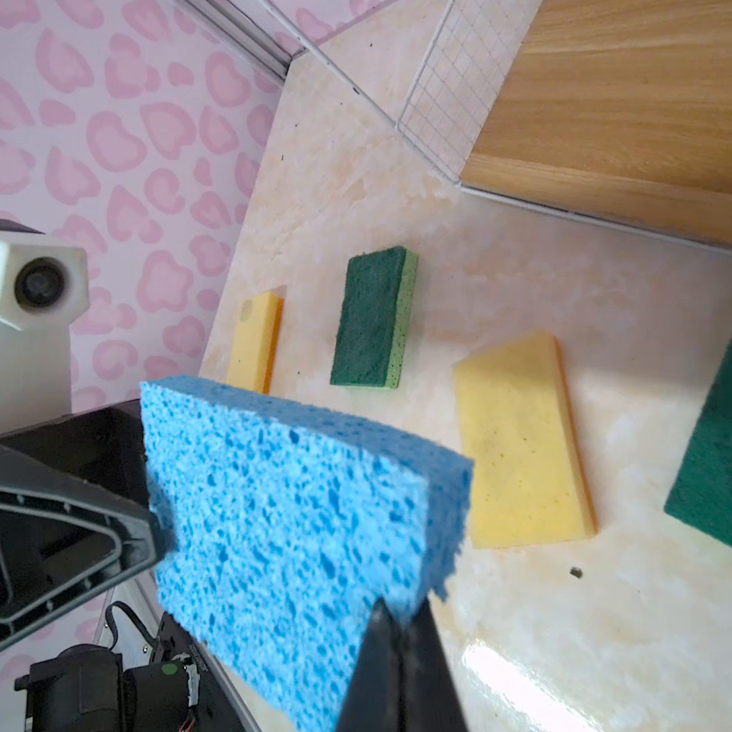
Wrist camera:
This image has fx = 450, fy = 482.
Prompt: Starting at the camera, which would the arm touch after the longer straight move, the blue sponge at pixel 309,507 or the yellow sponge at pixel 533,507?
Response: the yellow sponge

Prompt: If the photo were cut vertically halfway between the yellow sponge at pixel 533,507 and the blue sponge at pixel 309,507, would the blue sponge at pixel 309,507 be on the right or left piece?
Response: left

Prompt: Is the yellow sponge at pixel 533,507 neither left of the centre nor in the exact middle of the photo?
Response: yes

